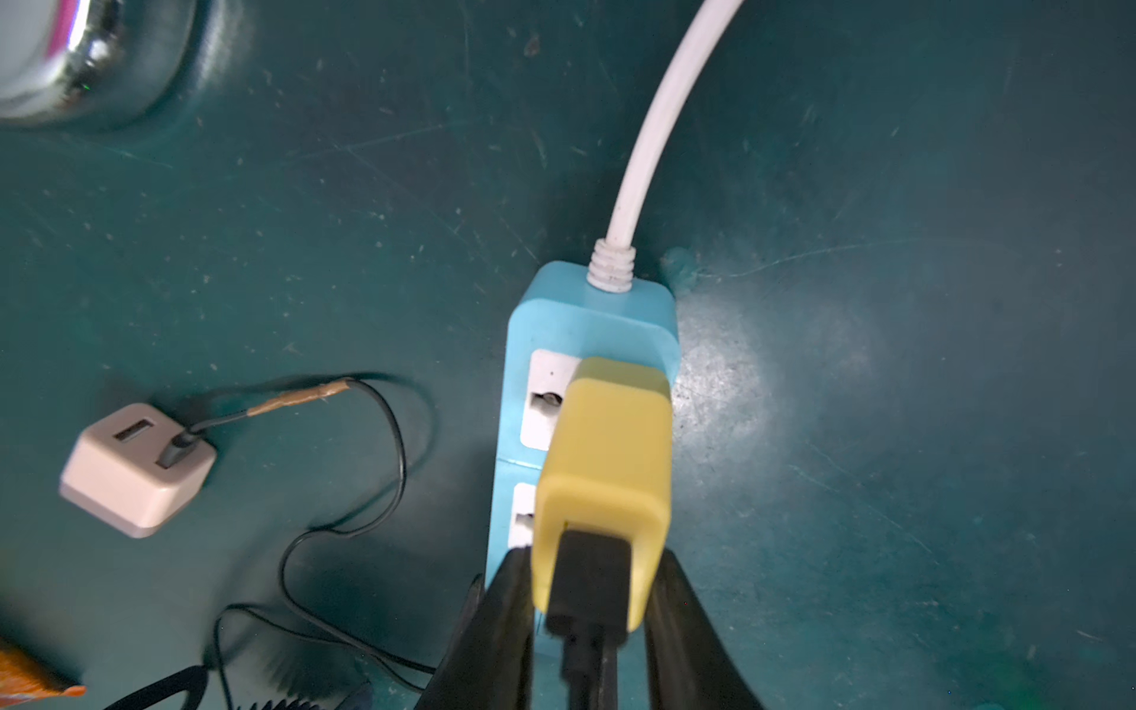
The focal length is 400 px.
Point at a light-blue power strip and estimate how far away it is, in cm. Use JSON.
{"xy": [570, 321], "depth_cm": 10.5}
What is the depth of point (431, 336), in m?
0.155
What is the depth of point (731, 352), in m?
0.142
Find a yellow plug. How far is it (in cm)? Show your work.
Pixel: (605, 477)
Edges: (540, 477), (670, 507)
Size in the image = √((670 - 540)² + (507 - 477)²) = 133 px
Physical size ≈ 2.5 cm
Depth = focal length · physical size / size in the image = 400 · 2.5 / 133 = 7.5 cm
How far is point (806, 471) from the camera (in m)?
0.159
